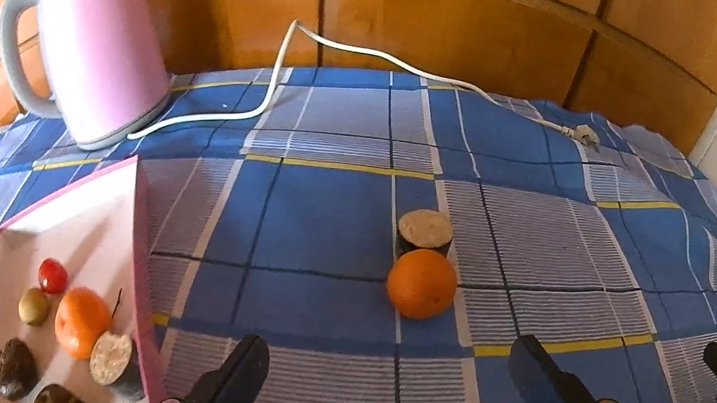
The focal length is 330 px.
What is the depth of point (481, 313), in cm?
20.6
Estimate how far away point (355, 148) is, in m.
0.30
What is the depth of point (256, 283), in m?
0.20
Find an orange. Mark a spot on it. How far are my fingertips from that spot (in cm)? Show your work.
Where the fingertips would meet: at (388, 330), depth ~ 13.1 cm
Orange: at (420, 283), depth ~ 17.5 cm
Forward = object depth - fingertip depth = 17.5 - 13.1 = 4.4 cm
Right of the fingertips ~ 1.7 cm
Down from the fingertips ~ -1.4 cm
Distance = sqrt(forward**2 + right**2 + down**2) = sqrt(4.4**2 + 1.7**2 + (-1.4)**2) = 4.9 cm
